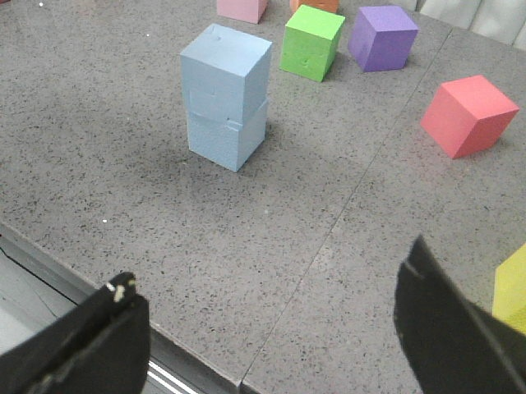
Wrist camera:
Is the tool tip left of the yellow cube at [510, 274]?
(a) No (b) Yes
(b)
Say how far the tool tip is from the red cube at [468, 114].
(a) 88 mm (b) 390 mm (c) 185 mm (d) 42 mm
(b)
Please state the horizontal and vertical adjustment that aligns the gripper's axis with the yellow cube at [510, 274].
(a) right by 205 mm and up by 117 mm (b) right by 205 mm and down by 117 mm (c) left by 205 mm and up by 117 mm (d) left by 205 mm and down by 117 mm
(b)
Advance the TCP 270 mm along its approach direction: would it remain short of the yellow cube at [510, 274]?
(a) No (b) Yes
(a)
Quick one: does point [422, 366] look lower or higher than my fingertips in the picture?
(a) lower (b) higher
(a)
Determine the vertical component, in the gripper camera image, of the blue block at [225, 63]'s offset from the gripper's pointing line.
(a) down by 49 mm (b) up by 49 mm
(b)
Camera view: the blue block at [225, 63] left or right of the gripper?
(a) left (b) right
(a)
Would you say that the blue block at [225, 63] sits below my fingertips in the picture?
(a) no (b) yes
(a)
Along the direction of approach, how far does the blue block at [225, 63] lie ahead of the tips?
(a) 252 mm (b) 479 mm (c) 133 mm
(a)
